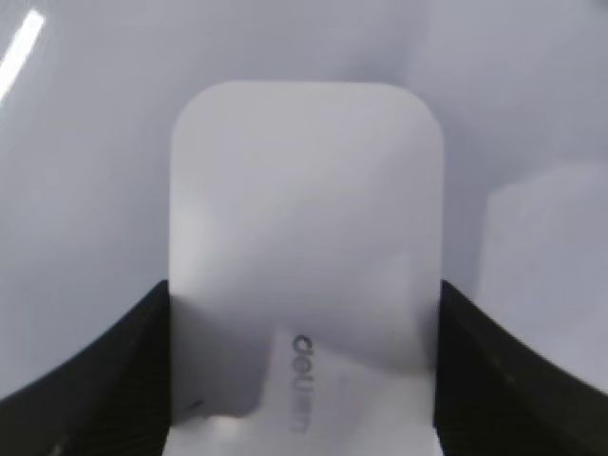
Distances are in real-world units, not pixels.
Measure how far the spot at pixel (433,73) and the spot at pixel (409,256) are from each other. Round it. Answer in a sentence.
Measured point to point, the spot at pixel (433,73) and the spot at pixel (409,256) are 9 centimeters apart.
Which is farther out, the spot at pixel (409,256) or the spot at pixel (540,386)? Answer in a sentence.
In terms of distance to the camera, between the spot at pixel (409,256) and the spot at pixel (540,386) the larger belongs to the spot at pixel (409,256).
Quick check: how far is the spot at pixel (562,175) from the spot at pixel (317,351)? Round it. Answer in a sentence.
The direct distance between the spot at pixel (562,175) and the spot at pixel (317,351) works out to 12 centimeters.
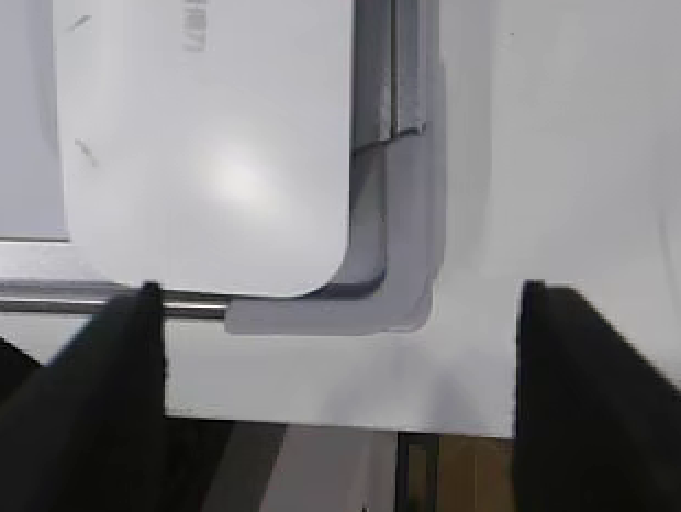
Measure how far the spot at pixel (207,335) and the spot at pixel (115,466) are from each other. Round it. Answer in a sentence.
Measured point to point, the spot at pixel (207,335) and the spot at pixel (115,466) are 18 centimeters apart.
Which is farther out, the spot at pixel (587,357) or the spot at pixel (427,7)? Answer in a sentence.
In terms of distance to the camera, between the spot at pixel (587,357) and the spot at pixel (427,7) the larger belongs to the spot at pixel (427,7).
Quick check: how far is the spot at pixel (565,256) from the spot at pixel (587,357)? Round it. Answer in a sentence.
The direct distance between the spot at pixel (565,256) and the spot at pixel (587,357) works out to 16 centimeters.
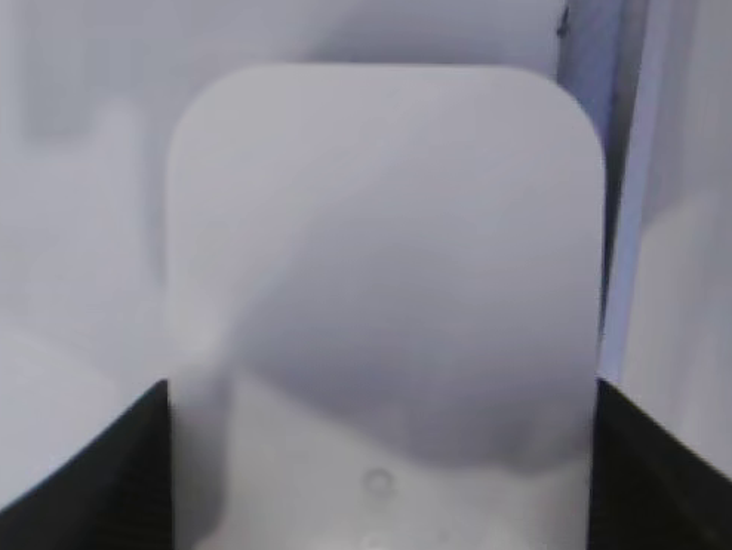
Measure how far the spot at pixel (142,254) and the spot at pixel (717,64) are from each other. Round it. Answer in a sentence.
Measured point to point, the spot at pixel (142,254) and the spot at pixel (717,64) are 11 centimeters apart.
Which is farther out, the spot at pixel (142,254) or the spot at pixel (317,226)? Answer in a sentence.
In terms of distance to the camera, between the spot at pixel (142,254) and the spot at pixel (317,226) the larger belongs to the spot at pixel (142,254).
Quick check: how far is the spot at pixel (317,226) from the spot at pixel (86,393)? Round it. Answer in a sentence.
The direct distance between the spot at pixel (317,226) and the spot at pixel (86,393) works out to 7 centimeters.
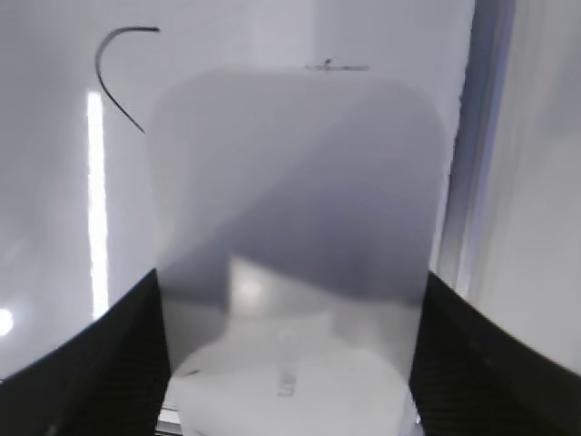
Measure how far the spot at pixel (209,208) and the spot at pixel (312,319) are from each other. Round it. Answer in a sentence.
Measured point to point, the spot at pixel (209,208) and the spot at pixel (312,319) are 3 centimeters apart.
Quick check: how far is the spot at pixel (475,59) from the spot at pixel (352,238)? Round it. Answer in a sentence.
The direct distance between the spot at pixel (475,59) and the spot at pixel (352,238) works out to 17 centimeters.
